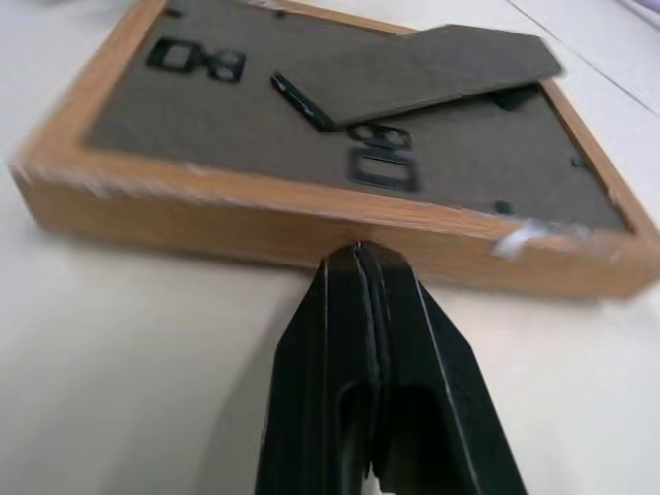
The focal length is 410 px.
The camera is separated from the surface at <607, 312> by 14 centimeters.
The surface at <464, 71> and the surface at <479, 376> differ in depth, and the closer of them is the surface at <479, 376>.
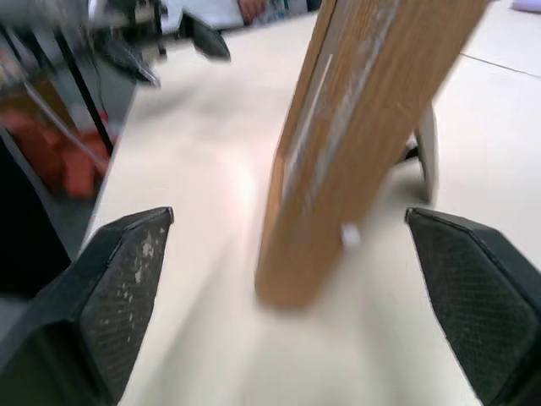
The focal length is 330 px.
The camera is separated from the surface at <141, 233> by 8 centimeters.
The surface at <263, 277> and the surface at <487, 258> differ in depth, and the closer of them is the surface at <487, 258>.
